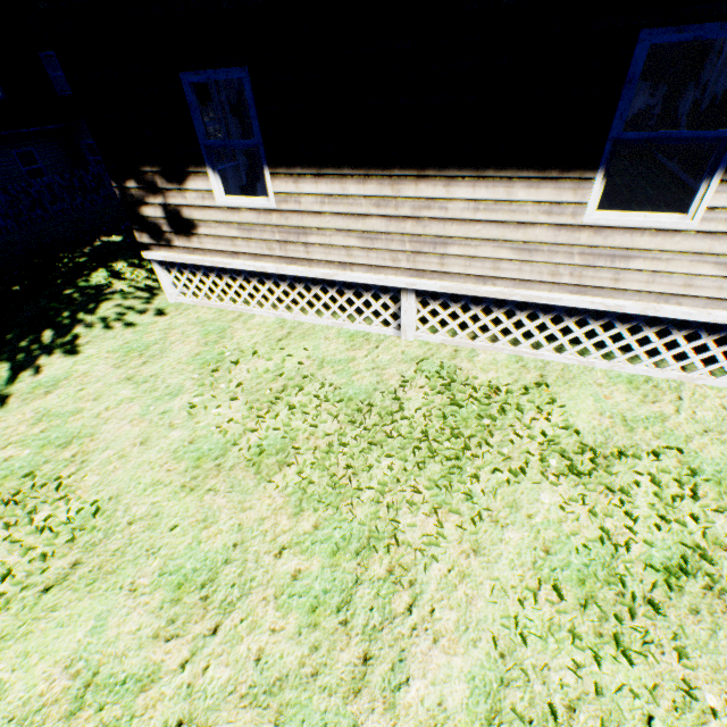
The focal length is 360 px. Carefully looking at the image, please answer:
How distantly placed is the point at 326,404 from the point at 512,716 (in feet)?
11.0

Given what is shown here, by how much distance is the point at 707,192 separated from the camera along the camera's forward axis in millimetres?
3533

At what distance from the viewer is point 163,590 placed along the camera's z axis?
3168 millimetres

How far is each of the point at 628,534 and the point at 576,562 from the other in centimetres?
61

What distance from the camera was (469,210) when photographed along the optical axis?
173 inches

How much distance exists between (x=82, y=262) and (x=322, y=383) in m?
8.35

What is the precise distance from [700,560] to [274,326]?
238 inches

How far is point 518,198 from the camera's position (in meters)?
4.14

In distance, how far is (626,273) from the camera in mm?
4207

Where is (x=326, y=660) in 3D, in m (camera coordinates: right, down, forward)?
(-0.28, 2.22, 2.72)

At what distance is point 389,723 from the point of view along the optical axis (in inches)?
96.0

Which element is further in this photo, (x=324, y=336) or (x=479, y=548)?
(x=324, y=336)

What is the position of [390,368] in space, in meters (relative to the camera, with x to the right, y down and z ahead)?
(0.39, 0.08, 5.36)

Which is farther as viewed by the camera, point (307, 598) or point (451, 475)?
point (451, 475)

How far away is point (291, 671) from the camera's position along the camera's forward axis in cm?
268

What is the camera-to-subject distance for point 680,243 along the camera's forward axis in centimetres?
386

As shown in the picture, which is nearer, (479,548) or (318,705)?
(318,705)

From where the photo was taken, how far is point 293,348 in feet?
19.4

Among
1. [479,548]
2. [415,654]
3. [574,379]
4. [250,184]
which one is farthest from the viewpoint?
[250,184]

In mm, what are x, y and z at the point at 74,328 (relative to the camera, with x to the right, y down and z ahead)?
(-5427, -650, 6824)

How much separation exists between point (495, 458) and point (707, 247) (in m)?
3.12

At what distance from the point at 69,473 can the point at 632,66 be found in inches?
277

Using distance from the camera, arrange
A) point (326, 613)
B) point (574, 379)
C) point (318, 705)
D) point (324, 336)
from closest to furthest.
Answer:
point (318, 705) → point (326, 613) → point (574, 379) → point (324, 336)
